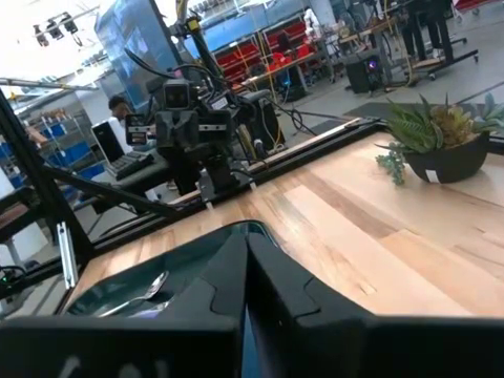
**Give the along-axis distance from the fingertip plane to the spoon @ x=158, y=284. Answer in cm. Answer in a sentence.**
For the fingertips to be even with the spoon @ x=158, y=284, the arm must advance 33.2 centimeters.

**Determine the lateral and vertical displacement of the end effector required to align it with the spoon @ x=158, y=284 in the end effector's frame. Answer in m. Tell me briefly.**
It's 0.090 meters to the left and 0.253 meters down.

